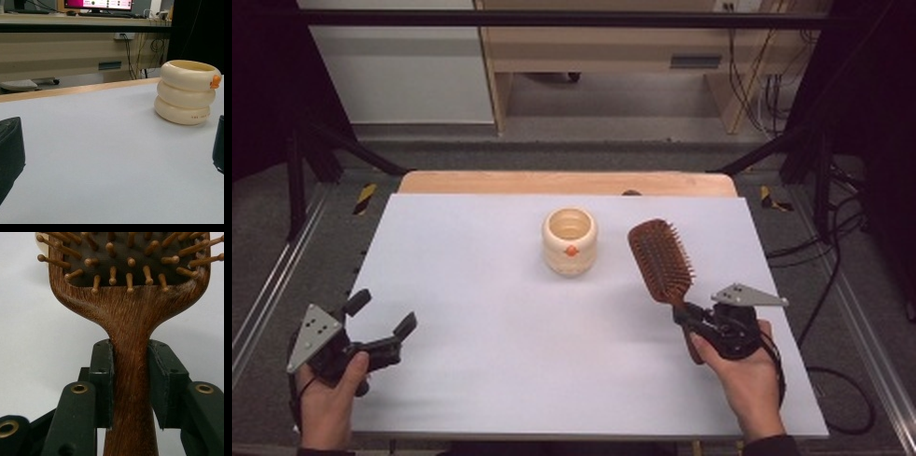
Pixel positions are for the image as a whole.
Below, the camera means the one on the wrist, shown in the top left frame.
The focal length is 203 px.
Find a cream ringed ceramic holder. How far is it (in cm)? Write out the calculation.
Location: (185, 91)
Edges: (157, 85), (214, 99)
Span in the image = √((214 − 157)² + (99 − 85)²) = 59 px
Actual span ≈ 9.9 cm
Depth = focal length × actual span ÷ span in the image = 203 × 9.9 ÷ 59 = 34.1 cm
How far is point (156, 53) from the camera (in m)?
1.82
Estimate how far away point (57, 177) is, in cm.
24.0
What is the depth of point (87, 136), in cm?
32.1
